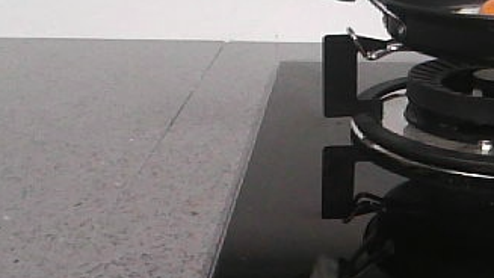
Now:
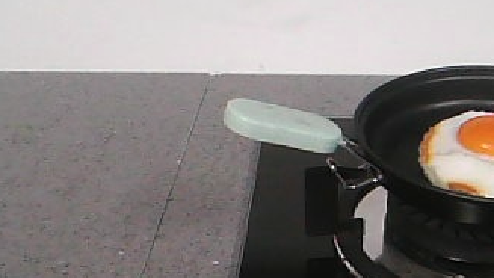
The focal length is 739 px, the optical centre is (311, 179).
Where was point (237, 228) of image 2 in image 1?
[252, 128]
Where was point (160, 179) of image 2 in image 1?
[173, 98]
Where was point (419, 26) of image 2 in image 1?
out of view
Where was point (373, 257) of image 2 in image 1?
[395, 131]
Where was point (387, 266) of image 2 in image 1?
[409, 137]
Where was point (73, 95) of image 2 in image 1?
[88, 51]
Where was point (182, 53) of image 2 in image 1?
[197, 20]
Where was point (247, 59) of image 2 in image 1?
[262, 27]
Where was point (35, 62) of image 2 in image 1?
[52, 28]
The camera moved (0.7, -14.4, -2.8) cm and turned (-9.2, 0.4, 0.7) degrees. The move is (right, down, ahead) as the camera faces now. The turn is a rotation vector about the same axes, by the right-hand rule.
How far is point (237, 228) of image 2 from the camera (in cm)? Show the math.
Same point in image 1: (252, 128)
Lens distortion: small
Without the rotation = (252, 128) rotated by (9.2, -0.4, -0.7) degrees = (244, 7)
Parallax in y = 7 - 228 = -221 px
Pixels from centre = 7 - 179 = -172 px
Depth = (focal length · move down - pixels from centre · move ahead) / parallax = (739 · (-14.4) - (-172) · (-2.8)) / (-221) = (-10641.6 - 481.6) / (-221) = -11123.2 / (-221) = 50.3 cm
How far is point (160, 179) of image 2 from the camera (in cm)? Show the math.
Same point in image 1: (173, 98)
Lens distortion: small
Without the rotation = (173, 98) rotated by (9.2, -0.4, -0.7) degrees = (161, -24)
Parallax in y = -24 - 179 = -203 px
Pixels from centre = -24 - 179 = -203 px
Depth = (focal length · move down - pixels from centre · move ahead) / parallax = (739 · (-14.4) - (-203) · (-2.8)) / (-203) = (-10641.6 - 568.4) / (-203) = -11210 / (-203) = 55.2 cm
